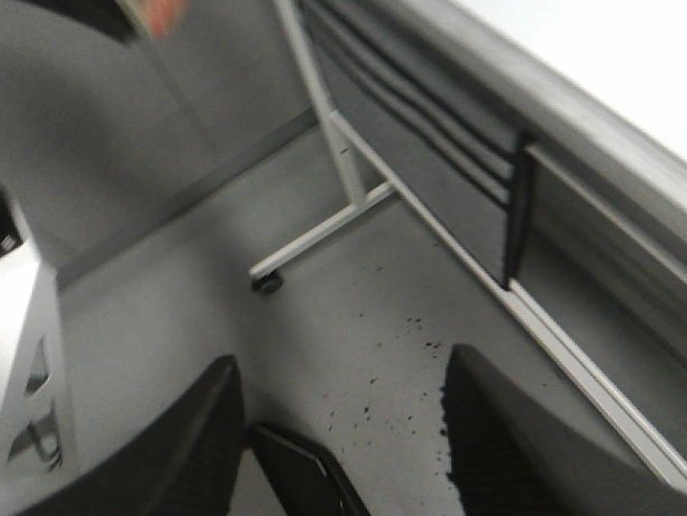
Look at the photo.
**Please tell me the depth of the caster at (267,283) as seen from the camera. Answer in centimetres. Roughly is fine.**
119 centimetres.

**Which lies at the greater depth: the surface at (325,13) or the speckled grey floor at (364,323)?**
The speckled grey floor at (364,323).

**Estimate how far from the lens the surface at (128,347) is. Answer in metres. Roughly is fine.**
1.21 metres.

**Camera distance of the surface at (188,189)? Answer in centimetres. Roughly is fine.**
126 centimetres.

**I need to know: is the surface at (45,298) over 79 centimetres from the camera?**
Nope.

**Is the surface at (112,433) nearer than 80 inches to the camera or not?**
Yep.

